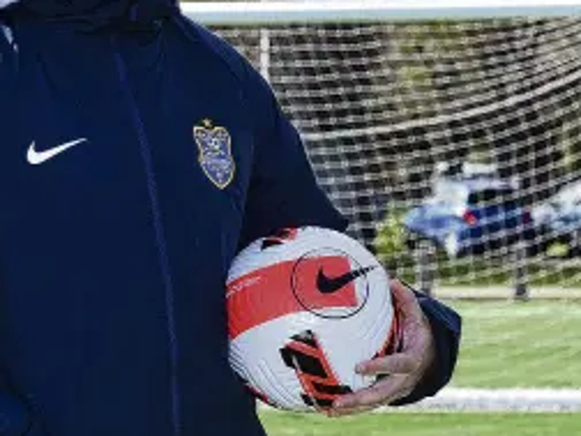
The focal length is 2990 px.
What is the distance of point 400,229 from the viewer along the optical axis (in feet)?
84.7

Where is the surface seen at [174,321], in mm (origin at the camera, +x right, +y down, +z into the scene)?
(-181, 161, 4660)

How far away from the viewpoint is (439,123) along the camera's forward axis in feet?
82.7

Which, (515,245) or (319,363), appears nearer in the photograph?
(319,363)

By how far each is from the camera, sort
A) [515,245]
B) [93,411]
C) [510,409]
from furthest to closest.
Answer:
[515,245], [510,409], [93,411]

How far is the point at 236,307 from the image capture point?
475cm

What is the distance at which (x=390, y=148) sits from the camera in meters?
26.1

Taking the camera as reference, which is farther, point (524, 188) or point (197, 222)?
point (524, 188)

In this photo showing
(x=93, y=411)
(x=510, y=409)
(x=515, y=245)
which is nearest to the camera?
(x=93, y=411)

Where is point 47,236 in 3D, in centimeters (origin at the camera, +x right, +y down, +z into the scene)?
(-38, 3, 465)

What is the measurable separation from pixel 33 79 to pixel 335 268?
0.64 m

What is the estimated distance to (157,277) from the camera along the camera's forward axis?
15.3 feet

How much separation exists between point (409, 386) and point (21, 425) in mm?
820

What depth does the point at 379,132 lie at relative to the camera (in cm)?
2565

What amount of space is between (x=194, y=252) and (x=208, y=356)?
16cm

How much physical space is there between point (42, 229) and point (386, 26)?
2438cm

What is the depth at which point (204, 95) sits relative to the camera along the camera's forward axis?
4.87m

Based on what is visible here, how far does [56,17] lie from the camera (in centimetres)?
478

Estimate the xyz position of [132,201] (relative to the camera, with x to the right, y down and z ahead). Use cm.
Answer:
(-25, -3, 466)

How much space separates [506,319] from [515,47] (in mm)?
3202

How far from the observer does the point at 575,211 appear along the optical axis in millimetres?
25044

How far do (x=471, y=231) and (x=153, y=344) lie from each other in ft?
69.2

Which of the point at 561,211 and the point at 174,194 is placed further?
the point at 561,211
